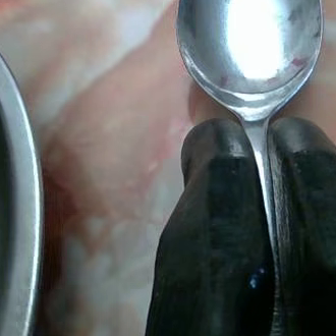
true distance the spot at pixel (303, 152) to the spoon at (250, 11) (mm) = 61
less depth (the spot at pixel (173, 251) vs the spoon at (250, 11)) = spot at pixel (173, 251)
the spot at pixel (331, 199) to the spot at pixel (155, 81) straight line (mm) = 85
more distant: the spot at pixel (38, 184) or the spot at pixel (111, 78) = spot at pixel (111, 78)
